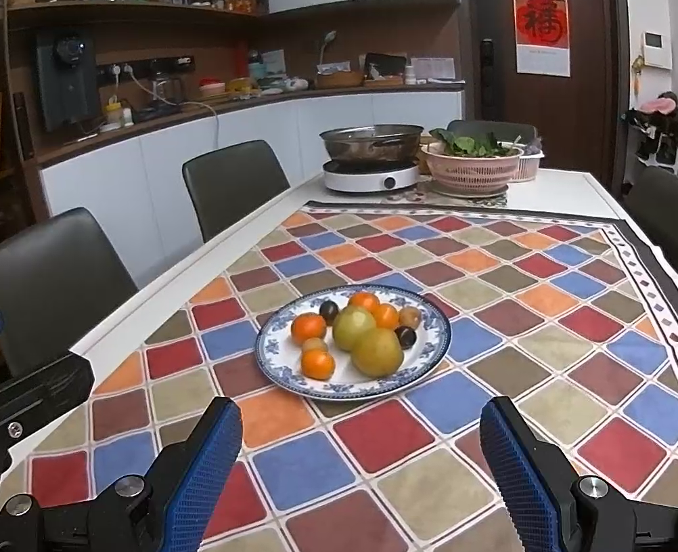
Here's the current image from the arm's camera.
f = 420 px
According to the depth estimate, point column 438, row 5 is 191.0 centimetres from the camera.
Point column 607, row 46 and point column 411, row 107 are 131.5 centimetres apart.
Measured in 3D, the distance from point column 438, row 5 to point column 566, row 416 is 229.3 centimetres.
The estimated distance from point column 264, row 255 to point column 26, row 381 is 63.7 centimetres.
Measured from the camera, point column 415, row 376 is 39.0 centimetres away.
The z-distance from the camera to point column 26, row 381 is 10.0 centimetres.
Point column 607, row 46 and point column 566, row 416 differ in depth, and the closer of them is point column 566, row 416.
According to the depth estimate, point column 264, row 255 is 73.2 centimetres from the camera.
